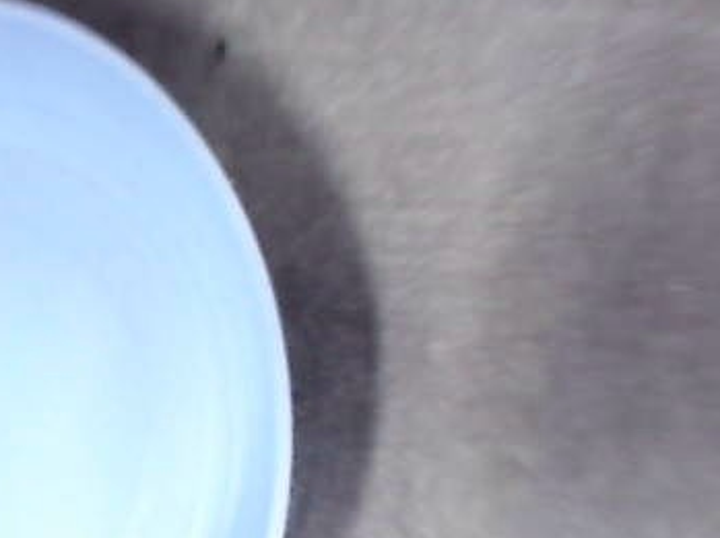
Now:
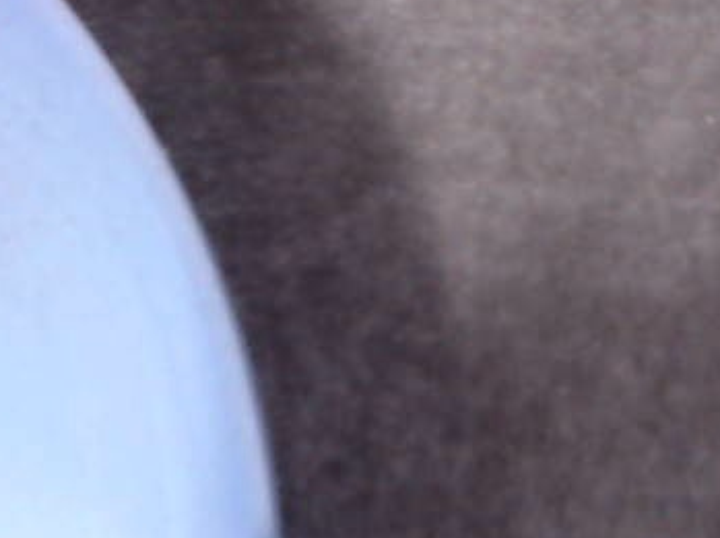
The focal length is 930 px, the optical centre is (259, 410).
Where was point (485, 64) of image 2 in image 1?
[382, 145]
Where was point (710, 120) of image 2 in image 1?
[505, 172]
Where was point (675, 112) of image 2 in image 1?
[486, 168]
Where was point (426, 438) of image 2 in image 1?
[353, 368]
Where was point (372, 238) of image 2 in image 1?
[318, 248]
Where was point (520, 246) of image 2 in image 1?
[406, 247]
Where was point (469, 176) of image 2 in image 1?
[375, 208]
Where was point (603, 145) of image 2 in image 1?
[449, 188]
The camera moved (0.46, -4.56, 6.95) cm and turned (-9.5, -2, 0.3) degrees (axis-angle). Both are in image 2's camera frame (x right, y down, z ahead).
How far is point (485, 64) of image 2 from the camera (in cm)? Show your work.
Match in image 1: (382, 145)
Lens distortion: small
Without the rotation = (382, 145) rotated by (9.5, 2, -0.3) degrees = (422, -35)
Disparity in y = -35 − 64 = -99 px
Pixels from centre = -35 − 410 = -445 px
Depth = (focal length × move down − pixels from centre × move ahead) ÷ disparity = (930 × (-4.56) − (-445) × 6.95) ÷ (-99) = (-4240.8 − (-3092.75)) ÷ (-99) = -1148.05 ÷ (-99) = 11.6 cm
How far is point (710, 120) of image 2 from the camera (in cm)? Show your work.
Match in image 1: (505, 172)
Lens distortion: small
Without the rotation = (505, 172) rotated by (9.5, 2, -0.3) degrees = (554, -6)
Disparity in x = 554 − 710 = -156 px
Pixels from centre = 554 − 259 = 295 px
Depth = (focal length × move right − pixels from centre × move ahead) ÷ disparity = (930 × 0.46 − 295 × 6.95) ÷ (-156) = (427.8 − 2050.25) ÷ (-156) = -1622.45 ÷ (-156) = 10.4 cm
